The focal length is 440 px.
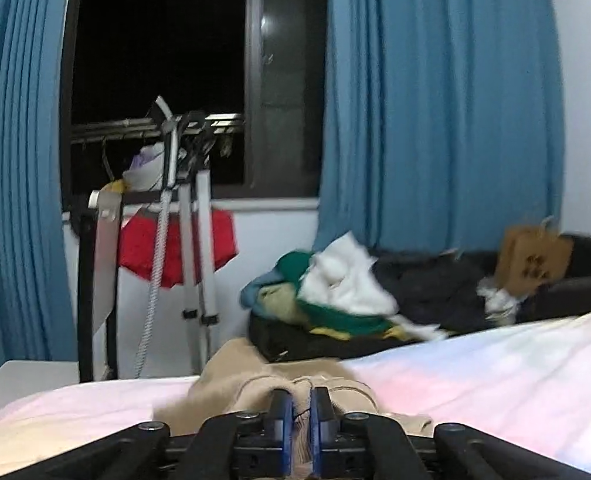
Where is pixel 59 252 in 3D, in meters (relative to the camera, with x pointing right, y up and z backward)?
(-0.968, -0.032, -1.608)

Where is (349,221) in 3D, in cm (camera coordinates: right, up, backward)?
(21.6, 7.7, -176.3)

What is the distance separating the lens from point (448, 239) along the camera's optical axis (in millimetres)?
1873

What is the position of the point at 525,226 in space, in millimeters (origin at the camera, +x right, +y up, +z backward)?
(1025, 81, -1768)

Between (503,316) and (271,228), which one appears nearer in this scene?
(503,316)

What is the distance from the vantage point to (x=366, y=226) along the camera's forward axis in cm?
180.4

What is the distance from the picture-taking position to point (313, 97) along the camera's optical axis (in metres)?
1.930

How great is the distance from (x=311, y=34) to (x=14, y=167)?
56.37 inches

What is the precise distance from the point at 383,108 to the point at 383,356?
1.320m

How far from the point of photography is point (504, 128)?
1.872 metres

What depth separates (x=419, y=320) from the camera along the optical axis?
1.282m

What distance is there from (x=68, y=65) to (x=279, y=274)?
1427 millimetres

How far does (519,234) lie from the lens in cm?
168.6

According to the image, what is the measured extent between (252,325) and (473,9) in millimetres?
1775

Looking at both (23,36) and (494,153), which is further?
(494,153)

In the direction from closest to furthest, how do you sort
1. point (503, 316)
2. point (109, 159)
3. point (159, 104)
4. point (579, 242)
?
point (159, 104), point (503, 316), point (579, 242), point (109, 159)

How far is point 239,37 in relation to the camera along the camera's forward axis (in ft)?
6.229

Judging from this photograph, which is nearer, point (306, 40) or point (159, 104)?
point (159, 104)

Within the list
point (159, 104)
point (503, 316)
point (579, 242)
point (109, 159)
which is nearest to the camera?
point (159, 104)

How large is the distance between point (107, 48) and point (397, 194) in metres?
1.541

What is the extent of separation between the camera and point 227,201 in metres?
1.816

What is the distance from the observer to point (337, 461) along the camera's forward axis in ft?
0.304

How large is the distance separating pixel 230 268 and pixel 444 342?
115.8 centimetres
